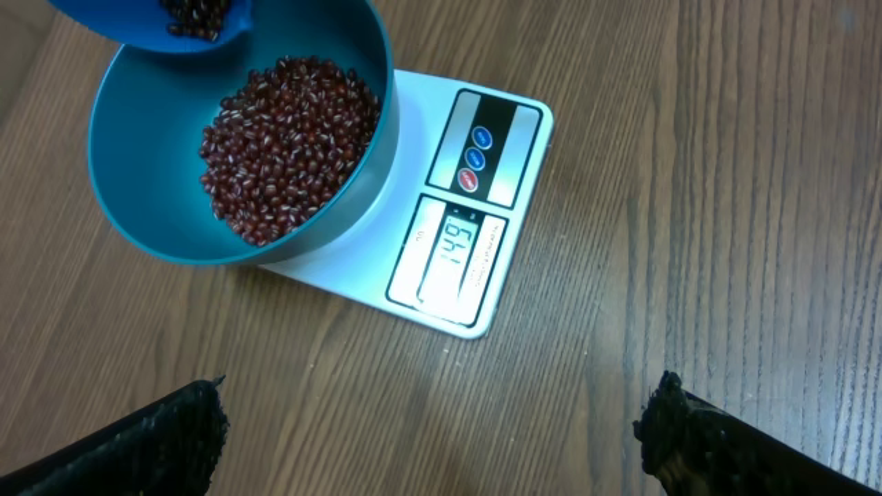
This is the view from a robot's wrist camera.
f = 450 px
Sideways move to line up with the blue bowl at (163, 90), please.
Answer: 16.5 cm to the left.
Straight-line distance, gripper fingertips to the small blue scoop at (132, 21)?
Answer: 26.9 cm.
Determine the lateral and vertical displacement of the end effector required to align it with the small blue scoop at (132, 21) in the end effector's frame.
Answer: 16.6 cm to the left; 7.8 cm up.
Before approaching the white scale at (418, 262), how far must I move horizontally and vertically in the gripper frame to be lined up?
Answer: 1.4 cm to the left; 5.2 cm down.
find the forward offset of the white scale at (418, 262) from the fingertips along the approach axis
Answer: 16.5 cm.
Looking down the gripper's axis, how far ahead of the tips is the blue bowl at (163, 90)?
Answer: 20.6 cm.
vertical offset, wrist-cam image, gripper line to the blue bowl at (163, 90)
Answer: 4.1 cm up.
